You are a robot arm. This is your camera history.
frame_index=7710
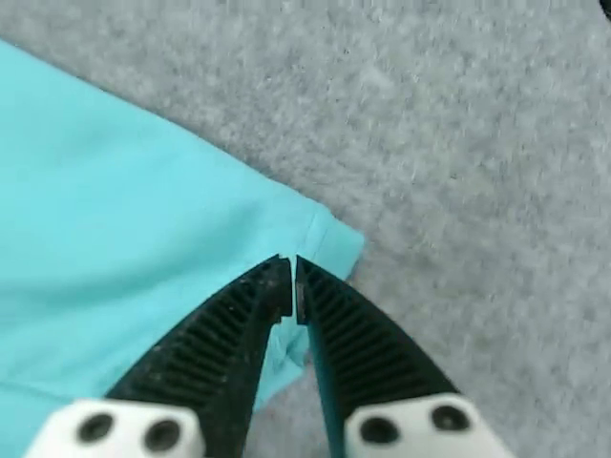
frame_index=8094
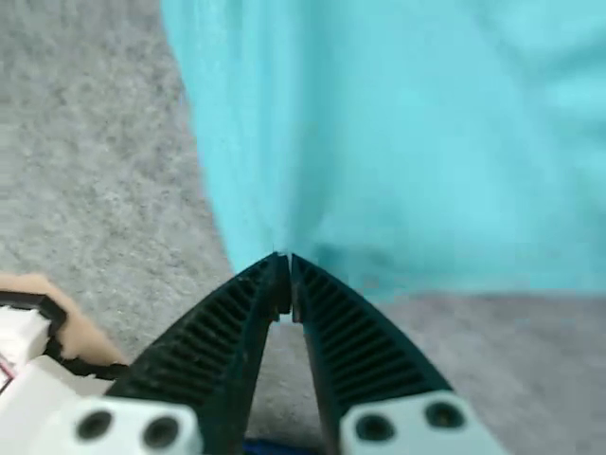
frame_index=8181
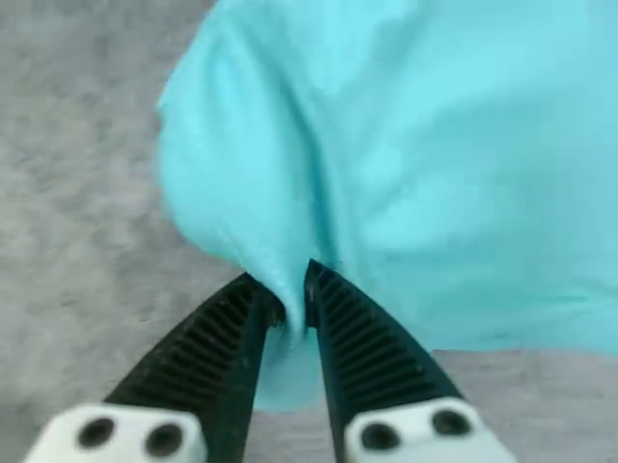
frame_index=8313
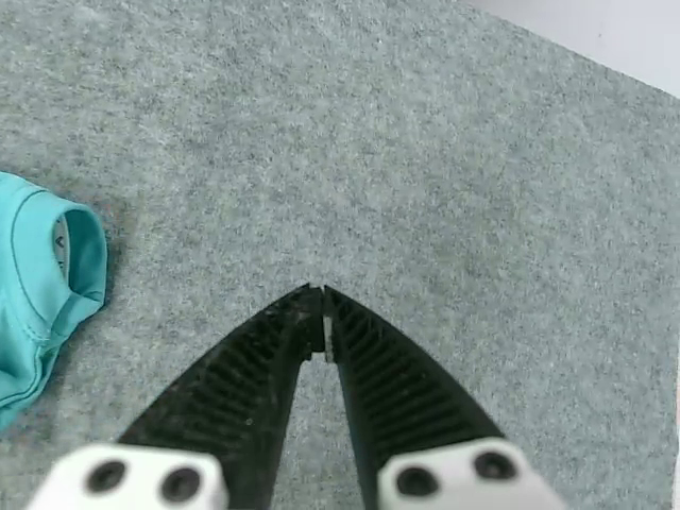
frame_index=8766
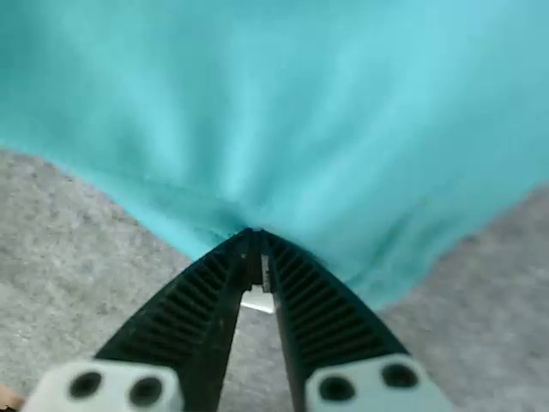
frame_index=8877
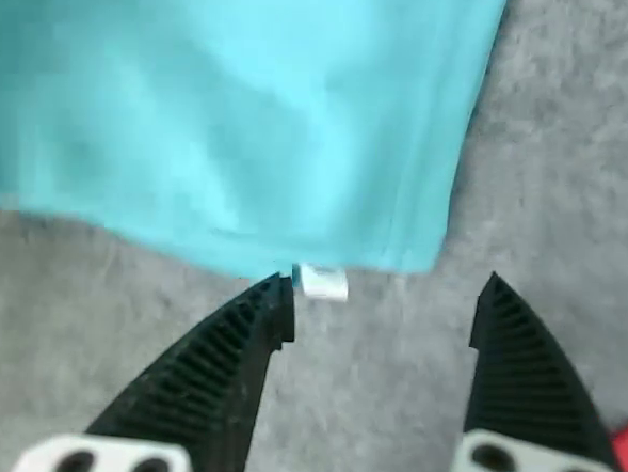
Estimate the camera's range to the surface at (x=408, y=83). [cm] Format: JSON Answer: {"answer_cm": 15.1}
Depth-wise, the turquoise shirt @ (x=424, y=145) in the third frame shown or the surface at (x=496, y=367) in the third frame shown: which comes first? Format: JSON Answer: {"answer": "turquoise shirt @ (x=424, y=145) in the third frame shown"}
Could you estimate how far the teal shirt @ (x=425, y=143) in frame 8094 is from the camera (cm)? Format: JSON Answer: {"answer_cm": 12.1}
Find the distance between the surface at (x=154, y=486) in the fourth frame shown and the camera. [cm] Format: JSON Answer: {"answer_cm": 7.2}
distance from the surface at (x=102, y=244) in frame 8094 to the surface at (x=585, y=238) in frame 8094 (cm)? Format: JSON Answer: {"answer_cm": 16.8}
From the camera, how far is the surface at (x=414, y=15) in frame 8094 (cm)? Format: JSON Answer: {"answer_cm": 10.4}
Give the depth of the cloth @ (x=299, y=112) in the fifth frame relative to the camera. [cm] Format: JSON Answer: {"answer_cm": 11.2}
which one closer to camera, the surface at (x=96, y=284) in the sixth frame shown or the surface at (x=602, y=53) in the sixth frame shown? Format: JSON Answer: {"answer": "surface at (x=602, y=53) in the sixth frame shown"}
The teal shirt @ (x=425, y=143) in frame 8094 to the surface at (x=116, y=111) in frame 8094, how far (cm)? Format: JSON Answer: {"answer_cm": 9.5}
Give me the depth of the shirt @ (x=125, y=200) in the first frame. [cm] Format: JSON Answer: {"answer_cm": 17.1}
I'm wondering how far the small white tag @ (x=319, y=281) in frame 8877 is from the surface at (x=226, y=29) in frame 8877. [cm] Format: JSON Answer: {"answer_cm": 9.0}
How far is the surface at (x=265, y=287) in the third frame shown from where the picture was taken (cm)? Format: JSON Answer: {"answer_cm": 12.3}
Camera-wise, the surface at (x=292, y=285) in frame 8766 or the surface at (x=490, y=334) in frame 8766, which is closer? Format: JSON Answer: {"answer": "surface at (x=292, y=285) in frame 8766"}
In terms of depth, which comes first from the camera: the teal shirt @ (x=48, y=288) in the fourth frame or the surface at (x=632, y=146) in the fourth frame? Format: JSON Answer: {"answer": "teal shirt @ (x=48, y=288) in the fourth frame"}
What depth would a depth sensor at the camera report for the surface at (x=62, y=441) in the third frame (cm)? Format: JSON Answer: {"answer_cm": 7.2}
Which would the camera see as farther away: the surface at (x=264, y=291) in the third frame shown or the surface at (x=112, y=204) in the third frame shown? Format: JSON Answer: {"answer": "surface at (x=112, y=204) in the third frame shown"}
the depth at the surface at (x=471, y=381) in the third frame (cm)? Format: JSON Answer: {"answer_cm": 19.9}
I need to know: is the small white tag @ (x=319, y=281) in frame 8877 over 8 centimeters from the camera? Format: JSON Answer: {"answer": true}
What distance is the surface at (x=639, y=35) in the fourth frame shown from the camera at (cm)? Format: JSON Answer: {"answer_cm": 54.0}
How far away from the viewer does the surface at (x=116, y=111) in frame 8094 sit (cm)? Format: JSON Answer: {"answer_cm": 13.5}
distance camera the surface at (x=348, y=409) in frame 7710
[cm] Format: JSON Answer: {"answer_cm": 8.0}
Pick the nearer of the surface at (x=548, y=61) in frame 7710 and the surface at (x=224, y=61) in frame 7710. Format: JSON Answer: {"answer": "surface at (x=224, y=61) in frame 7710"}
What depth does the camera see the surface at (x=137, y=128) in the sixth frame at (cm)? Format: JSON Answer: {"answer_cm": 15.8}
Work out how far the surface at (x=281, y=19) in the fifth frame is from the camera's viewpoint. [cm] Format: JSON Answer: {"answer_cm": 10.0}
